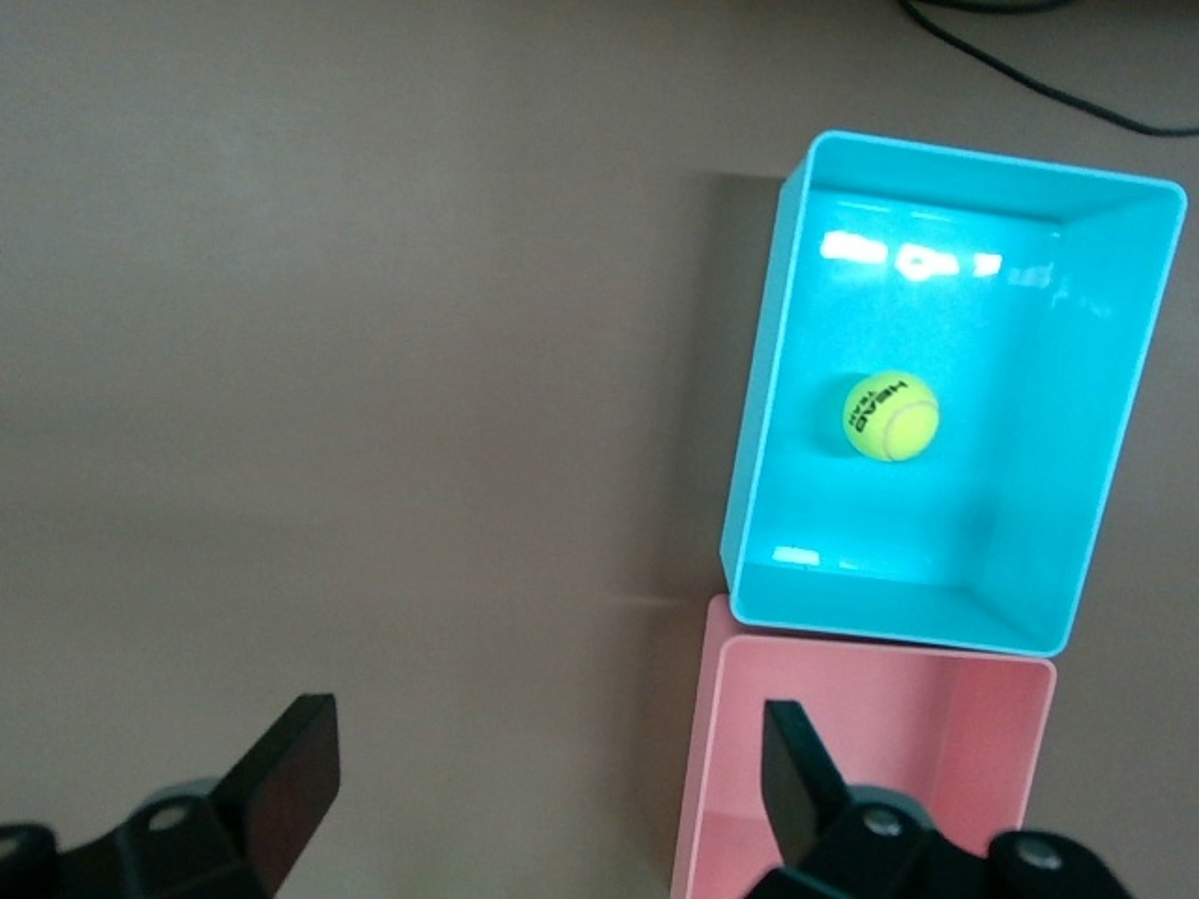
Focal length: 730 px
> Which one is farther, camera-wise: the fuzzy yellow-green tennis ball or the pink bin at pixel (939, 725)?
The pink bin.
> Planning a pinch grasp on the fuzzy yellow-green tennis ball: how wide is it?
6.3 cm.
